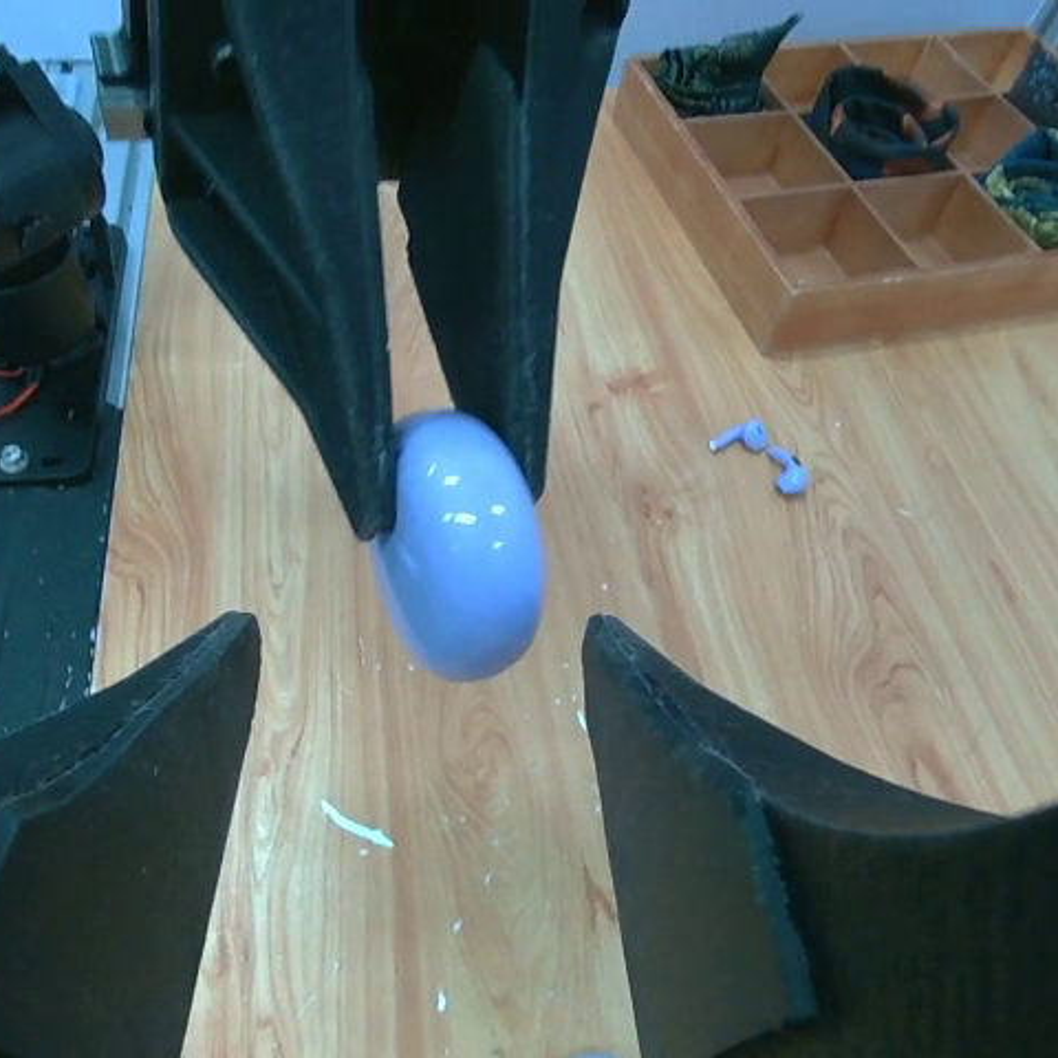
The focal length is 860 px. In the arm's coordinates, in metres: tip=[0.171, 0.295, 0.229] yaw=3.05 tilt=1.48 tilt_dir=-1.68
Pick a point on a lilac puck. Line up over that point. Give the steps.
Lilac puck: at (459, 567)
Going straight down, the gripper lands at: (419, 636)
Error right in the image ≈ 0.006 m
Error up in the image ≈ 0.004 m
Image right, in the arm's axes = (cos(yaw), sin(yaw)) = (cos(3.05), sin(3.05)) = (-0.996, 0.091)
Image up, in the arm's axes = (-sin(yaw), cos(yaw)) = (-0.091, -0.996)
Move = error right · image right + error up · image up = 0.006 · (-0.996, 0.091) + 0.004 · (-0.091, -0.996) = (-0.006, -0.003) m
New position = tip + move = (0.171, 0.295) + (-0.006, -0.003) = (0.165, 0.292) m
Distance to move = √((-0.006)² + (-0.003)²) = 0.007 m
Lined up to begin with (within 0.02 m)? 0.007 < 0.02, so yes
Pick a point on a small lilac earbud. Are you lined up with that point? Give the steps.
Small lilac earbud: at (754, 439)
Going straight down, the gripper lands at: (419, 636)
Error right in the image ≈ 0.189 m
Error up in the image ≈ 0.236 m
Image right, in the arm's axes = (cos(yaw), sin(yaw)) = (cos(3.05), sin(3.05)) = (-0.996, 0.091)
Image up, in the arm's axes = (-sin(yaw), cos(yaw)) = (-0.091, -0.996)
Move = error right · image right + error up · image up = 0.189 · (-0.996, 0.091) + 0.236 · (-0.091, -0.996) = (-0.210, -0.218) m
New position = tip + move = (0.171, 0.295) + (-0.210, -0.218) = (-0.039, 0.077) m
Distance to move = √((-0.210)² + (-0.218)²) = 0.303 m
Lined up (within 0.02 m)? 0.303 ≥ 0.02, so no
